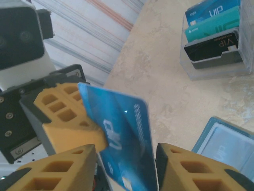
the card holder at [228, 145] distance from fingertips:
19.2 cm
